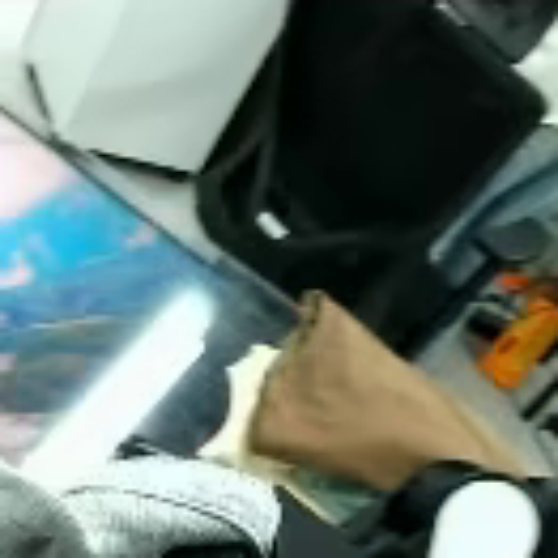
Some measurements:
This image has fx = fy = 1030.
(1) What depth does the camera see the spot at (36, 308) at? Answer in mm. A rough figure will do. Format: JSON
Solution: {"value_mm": 985}
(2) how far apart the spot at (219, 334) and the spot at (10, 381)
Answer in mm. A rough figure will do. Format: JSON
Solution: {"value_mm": 267}
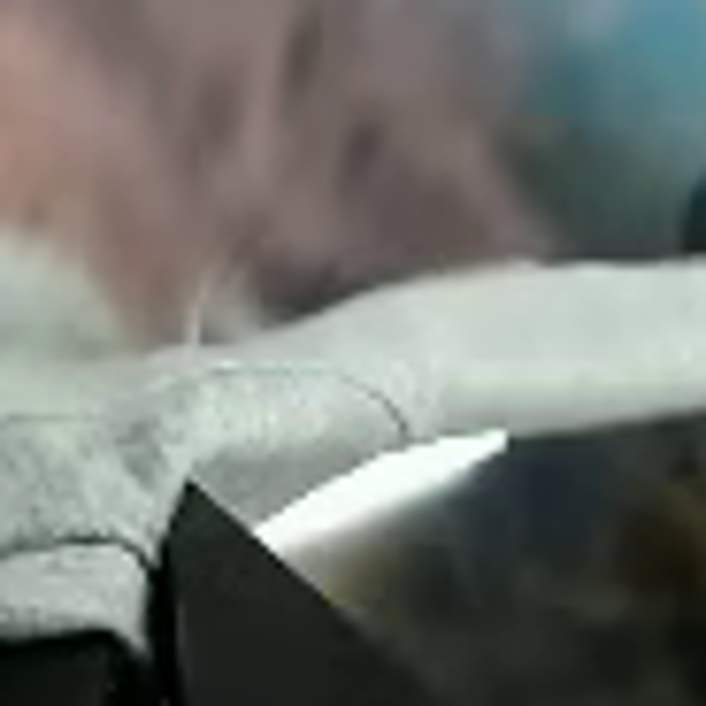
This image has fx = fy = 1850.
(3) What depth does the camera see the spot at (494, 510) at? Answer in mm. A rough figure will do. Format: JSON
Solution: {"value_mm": 861}
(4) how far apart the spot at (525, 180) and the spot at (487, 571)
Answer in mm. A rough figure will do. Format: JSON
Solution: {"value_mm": 240}
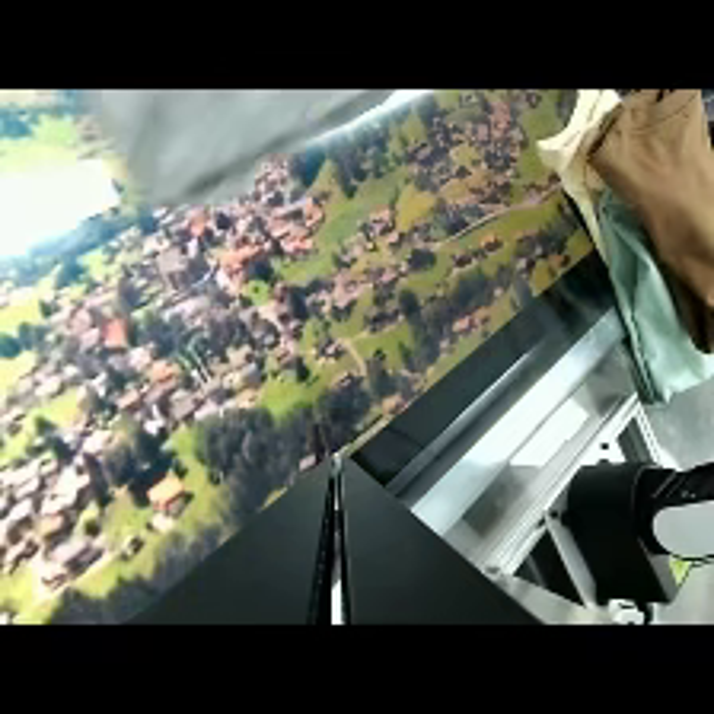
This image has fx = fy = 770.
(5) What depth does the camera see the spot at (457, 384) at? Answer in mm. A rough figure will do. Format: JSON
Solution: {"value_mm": 744}
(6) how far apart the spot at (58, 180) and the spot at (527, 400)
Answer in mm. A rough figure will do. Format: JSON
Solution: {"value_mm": 493}
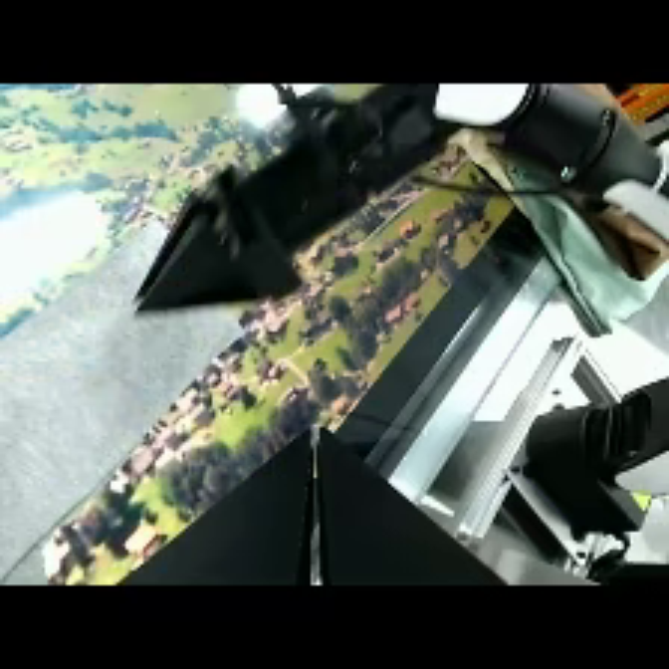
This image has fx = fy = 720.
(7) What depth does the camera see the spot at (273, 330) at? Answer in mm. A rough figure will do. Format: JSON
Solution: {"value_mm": 682}
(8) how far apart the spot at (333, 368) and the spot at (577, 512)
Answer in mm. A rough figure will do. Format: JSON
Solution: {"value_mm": 310}
